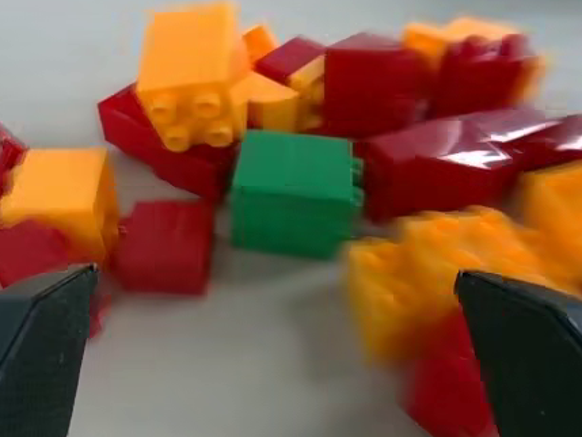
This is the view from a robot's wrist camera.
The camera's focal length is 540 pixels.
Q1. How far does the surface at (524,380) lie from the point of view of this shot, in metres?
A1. Roughly 0.081 metres.

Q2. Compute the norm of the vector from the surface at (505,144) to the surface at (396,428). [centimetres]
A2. Roughly 10.5 centimetres.

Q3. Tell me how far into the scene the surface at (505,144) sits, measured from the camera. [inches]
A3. Roughly 7.5 inches.

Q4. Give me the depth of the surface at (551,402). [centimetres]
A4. Roughly 7.4 centimetres.

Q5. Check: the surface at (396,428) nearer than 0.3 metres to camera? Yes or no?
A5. Yes.

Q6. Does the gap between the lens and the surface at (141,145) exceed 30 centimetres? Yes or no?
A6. No.

